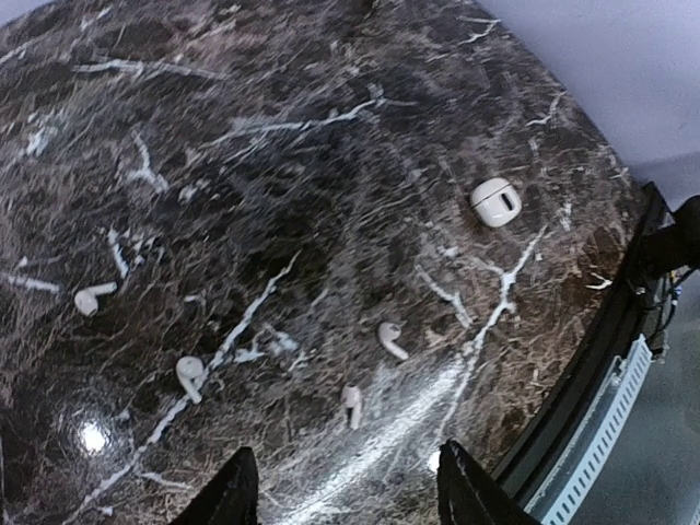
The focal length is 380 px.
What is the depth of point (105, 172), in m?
0.255
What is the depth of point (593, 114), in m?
0.561
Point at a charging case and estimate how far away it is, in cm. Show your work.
Position in the image: (497, 202)
Opposite edges: (483, 183), (509, 222)
Size in pixels = √((509 - 483)² + (222 - 183)²) = 47 px
Physical size ≈ 4.4 cm
Depth = focal length × physical size / size in pixels = 380 × 4.4 / 47 = 35.6 cm
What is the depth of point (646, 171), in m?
0.532
